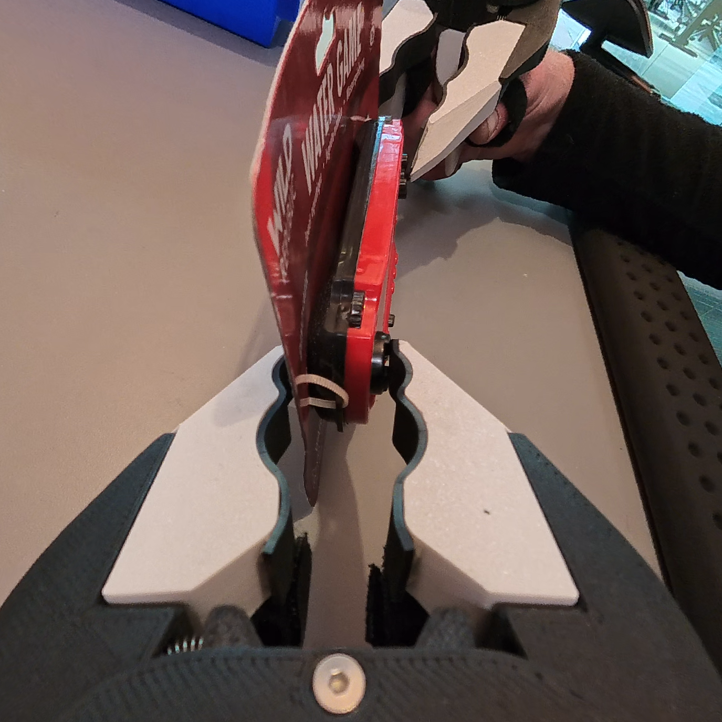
Along the viewing direction, how far away is the point at <195, 268>? No need to be exact.
Answer: 22 cm.
Distance from camera to the point at <57, 634>: does it exceed 11 cm? True or false?
Answer: false
The point at <71, 498> or the point at <431, 351>: which one is nearer the camera?
Answer: The point at <71, 498> is closest.
How far does the camera sit from the point at <132, 78>? No need to be exact.
Answer: About 29 cm.
Find the depth of the point at <514, 273>. No need to be exact.
Answer: Depth: 33 cm.
Let me check the distance from the point at <57, 634> to the point at <195, 268>. No need to be exact.
Answer: roughly 20 cm
